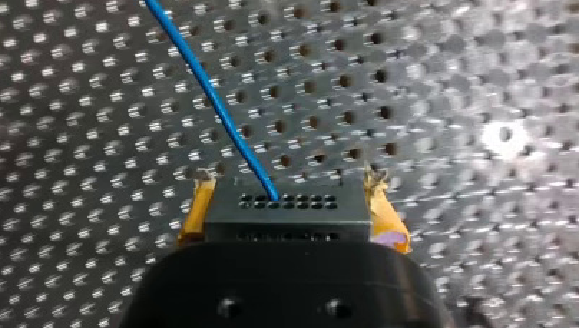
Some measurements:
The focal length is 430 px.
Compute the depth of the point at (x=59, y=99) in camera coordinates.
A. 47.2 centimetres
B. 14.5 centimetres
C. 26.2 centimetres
C.
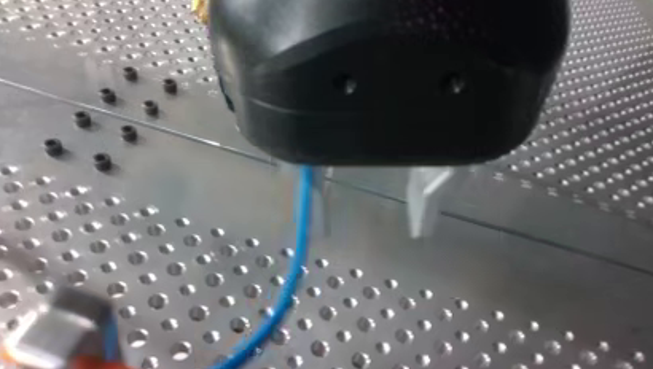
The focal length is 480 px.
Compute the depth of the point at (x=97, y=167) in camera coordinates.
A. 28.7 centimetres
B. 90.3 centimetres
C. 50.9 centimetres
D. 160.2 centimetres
A.
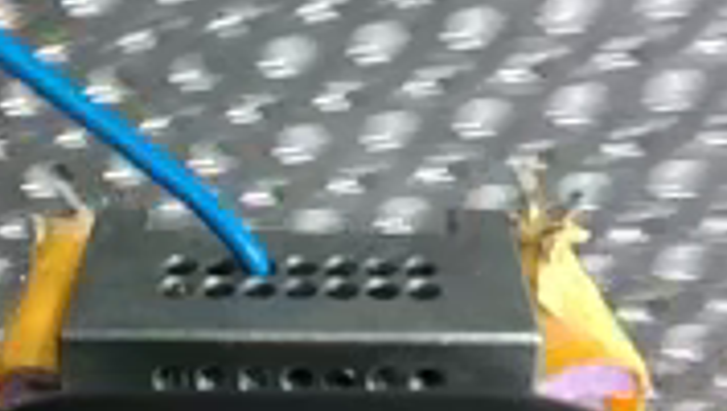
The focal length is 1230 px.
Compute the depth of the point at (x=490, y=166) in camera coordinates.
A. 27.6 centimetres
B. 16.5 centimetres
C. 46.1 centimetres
A.
